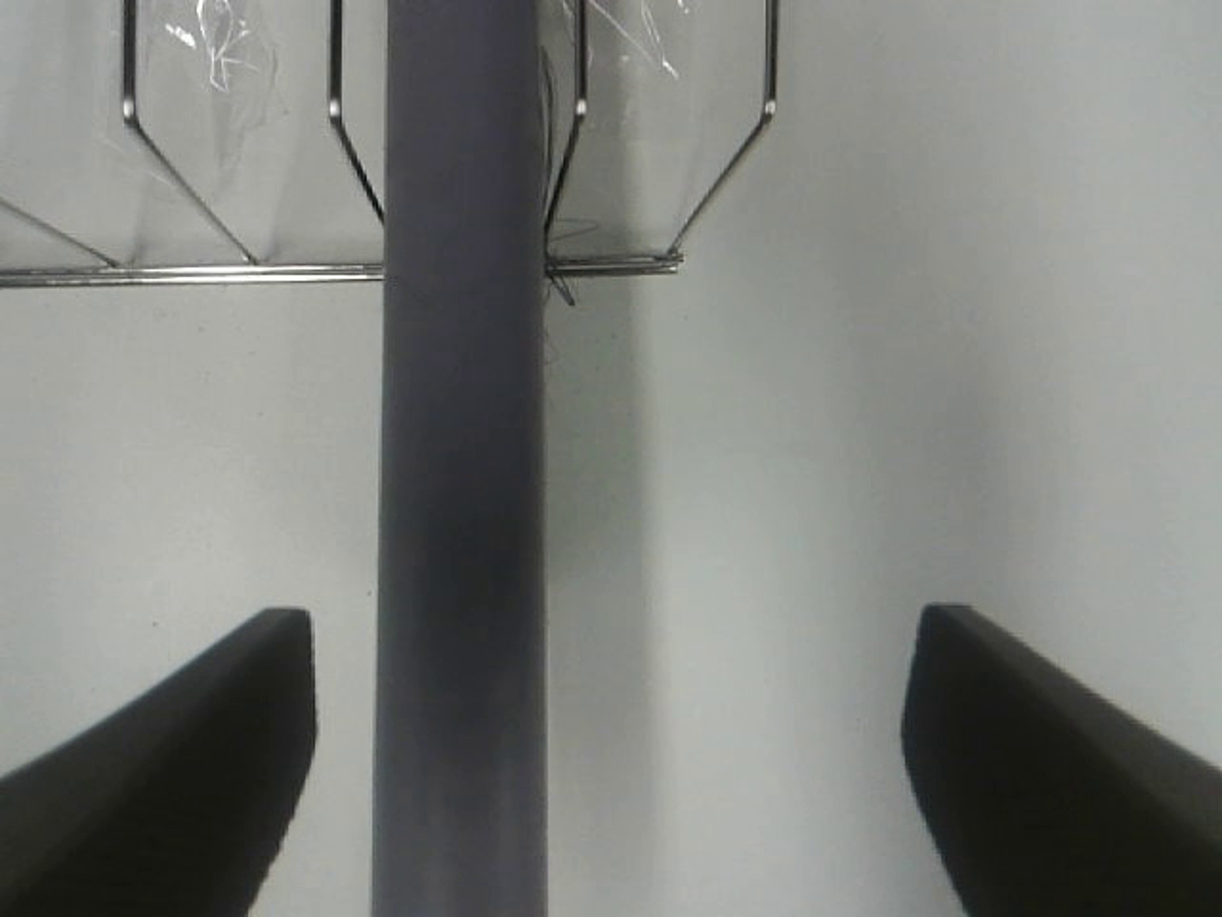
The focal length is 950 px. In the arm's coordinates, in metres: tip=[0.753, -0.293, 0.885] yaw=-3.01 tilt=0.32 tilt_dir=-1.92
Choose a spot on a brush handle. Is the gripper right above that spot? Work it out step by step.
Brush handle: at (461, 499)
Spot straight below the gripper: (519, 494)
Error right in the image ≈ -0.019 m
Error up in the image ≈ 0.017 m
Image right, in the arm's axes = (cos(yaw), sin(yaw)) = (cos(-3.01), sin(-3.01)) = (-0.991, -0.131)
Image up, in the arm's axes = (-sin(yaw), cos(yaw)) = (0.131, -0.991)
Move = error right × image right + error up × image up = -0.019 × (-0.991, -0.131) + 0.017 × (0.131, -0.991) = (0.021, -0.014) m
Target = tip + move = (0.753, -0.293) + (0.021, -0.014) = (0.774, -0.307) m
Length of the move = √(0.021² + (-0.014)²) = 0.025 m
Lined up (within 0.02 m)? 0.025 ≥ 0.02, so no
